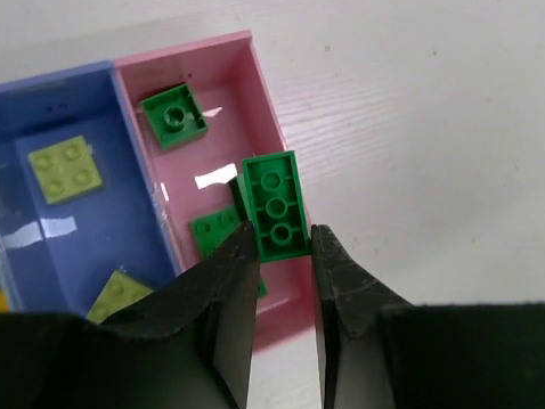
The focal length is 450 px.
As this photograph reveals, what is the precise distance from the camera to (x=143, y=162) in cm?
22.8

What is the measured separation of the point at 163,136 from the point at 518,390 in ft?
0.909

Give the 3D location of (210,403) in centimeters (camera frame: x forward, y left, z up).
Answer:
(8.3, 1.1, -3.6)

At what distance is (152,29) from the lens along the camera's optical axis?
0.301 meters

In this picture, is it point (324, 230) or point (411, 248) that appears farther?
point (411, 248)

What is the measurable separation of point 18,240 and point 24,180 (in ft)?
0.173

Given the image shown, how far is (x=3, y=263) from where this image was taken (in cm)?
21.5

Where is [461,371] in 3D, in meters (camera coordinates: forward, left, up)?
(0.030, -0.013, -0.012)

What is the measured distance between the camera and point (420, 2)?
345mm

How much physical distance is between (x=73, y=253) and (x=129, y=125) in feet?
0.340

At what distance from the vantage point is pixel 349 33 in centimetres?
33.1

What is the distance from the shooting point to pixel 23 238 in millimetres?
246

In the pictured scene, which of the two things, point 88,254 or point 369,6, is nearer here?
point 88,254

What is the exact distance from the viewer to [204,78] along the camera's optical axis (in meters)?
0.280

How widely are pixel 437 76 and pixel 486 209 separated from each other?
0.376 ft

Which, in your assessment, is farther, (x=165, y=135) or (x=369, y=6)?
(x=369, y=6)

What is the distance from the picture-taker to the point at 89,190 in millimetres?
277

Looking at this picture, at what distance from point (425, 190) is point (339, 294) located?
10.93 inches

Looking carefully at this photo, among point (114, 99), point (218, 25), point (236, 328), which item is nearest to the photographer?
point (236, 328)

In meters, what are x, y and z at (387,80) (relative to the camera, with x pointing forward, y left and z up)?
(0.337, -0.089, 0.096)

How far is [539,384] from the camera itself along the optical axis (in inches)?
1.16

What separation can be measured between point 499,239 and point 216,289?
1.076ft

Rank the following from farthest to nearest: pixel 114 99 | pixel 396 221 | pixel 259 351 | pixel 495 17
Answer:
pixel 495 17, pixel 396 221, pixel 114 99, pixel 259 351
